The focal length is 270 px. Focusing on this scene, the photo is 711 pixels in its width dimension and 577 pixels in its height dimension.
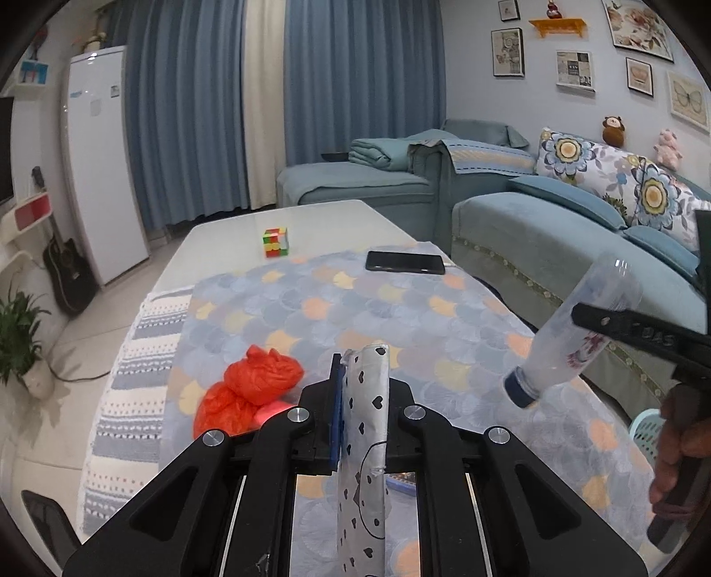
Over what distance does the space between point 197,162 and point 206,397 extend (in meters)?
2.053

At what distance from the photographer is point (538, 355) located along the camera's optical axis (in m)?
0.192

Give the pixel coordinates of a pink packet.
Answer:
(271, 410)

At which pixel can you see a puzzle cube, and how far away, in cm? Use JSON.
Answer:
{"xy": [276, 242], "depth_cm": 62.5}

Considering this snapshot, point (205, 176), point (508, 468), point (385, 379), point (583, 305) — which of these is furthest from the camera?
point (205, 176)

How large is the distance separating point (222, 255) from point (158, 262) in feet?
4.736

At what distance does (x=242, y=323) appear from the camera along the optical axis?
1.360ft

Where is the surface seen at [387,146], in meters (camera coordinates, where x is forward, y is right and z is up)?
(1.439, 0.187, 0.866)

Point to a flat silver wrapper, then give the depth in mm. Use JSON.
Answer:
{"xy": [362, 448], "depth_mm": 72}

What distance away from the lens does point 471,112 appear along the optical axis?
1.831 metres

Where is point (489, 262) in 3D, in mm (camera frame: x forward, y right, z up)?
(1080, 580, 131)

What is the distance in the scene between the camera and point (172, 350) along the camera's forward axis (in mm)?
361

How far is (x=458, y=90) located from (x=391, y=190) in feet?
5.451

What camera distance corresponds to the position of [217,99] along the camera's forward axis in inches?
56.71

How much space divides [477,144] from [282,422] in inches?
57.56

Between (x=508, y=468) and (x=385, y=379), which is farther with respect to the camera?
(x=385, y=379)

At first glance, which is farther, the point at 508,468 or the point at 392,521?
the point at 392,521

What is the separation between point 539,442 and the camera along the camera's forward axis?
218 millimetres

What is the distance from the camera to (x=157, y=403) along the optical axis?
0.271 metres

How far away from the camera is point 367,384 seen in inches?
3.21

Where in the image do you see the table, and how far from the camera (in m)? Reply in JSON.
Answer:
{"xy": [231, 231], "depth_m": 0.829}

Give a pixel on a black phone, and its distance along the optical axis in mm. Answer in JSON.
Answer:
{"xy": [404, 262], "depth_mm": 565}

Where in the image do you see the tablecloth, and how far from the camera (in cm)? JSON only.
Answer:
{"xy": [400, 310], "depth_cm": 43.9}
